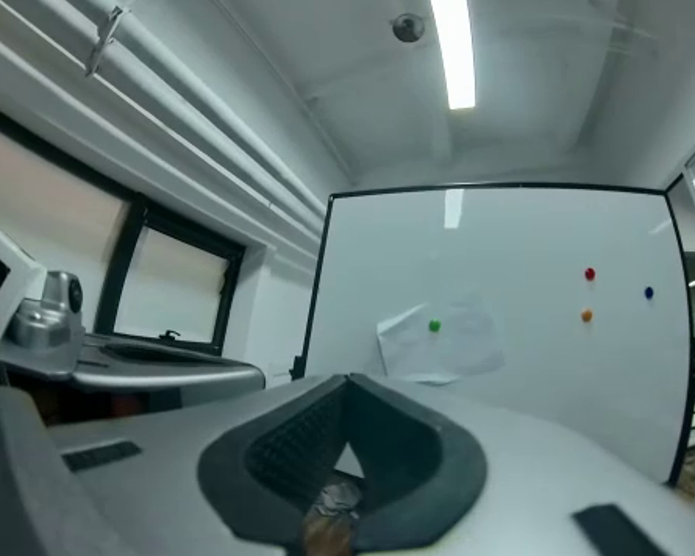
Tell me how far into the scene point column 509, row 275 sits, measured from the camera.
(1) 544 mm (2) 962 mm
1

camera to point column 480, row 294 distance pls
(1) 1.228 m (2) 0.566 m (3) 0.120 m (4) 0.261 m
2

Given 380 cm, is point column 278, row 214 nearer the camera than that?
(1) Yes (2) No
1

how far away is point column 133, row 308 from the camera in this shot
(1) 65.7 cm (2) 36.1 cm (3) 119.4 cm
3

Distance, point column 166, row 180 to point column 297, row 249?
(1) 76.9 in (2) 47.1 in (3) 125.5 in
2

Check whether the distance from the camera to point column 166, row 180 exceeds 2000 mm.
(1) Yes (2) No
2

